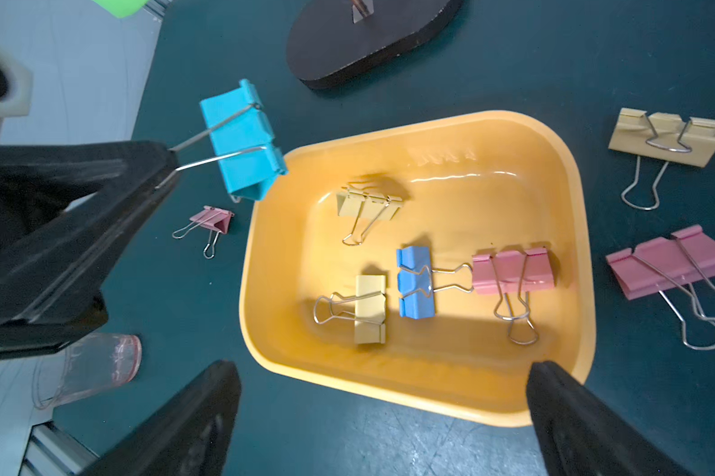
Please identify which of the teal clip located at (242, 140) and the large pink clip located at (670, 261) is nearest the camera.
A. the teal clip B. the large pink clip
A
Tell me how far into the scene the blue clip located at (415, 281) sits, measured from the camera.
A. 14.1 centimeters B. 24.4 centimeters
B
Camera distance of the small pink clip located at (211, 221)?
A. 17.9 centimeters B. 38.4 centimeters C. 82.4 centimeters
B
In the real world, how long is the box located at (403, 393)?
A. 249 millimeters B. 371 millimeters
A
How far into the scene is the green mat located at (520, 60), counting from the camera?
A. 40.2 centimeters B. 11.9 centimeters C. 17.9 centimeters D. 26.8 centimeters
D
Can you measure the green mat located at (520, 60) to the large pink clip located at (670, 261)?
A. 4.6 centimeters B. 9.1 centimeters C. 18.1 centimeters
C
